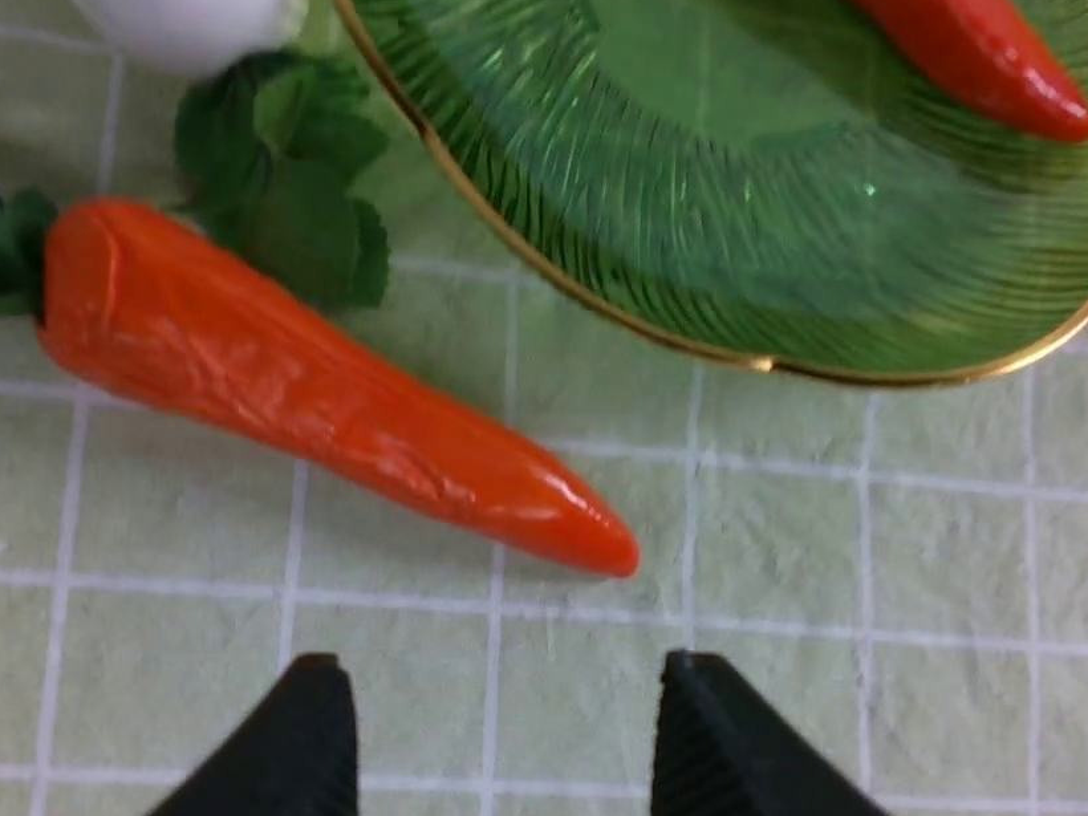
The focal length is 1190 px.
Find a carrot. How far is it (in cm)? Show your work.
Pixel: (173, 325)
Endpoints: (46, 257), (637, 553)
Size in pixels = √((637 − 46)² + (553 − 257)²) = 661 px
Actual size ≈ 14.2 cm
Distance from the camera = focal length × actual size / size in pixels = 1190 × 14.2 / 661 = 25.6 cm
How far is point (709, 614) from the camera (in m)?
0.290
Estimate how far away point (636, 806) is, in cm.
27.8
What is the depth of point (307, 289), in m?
0.261
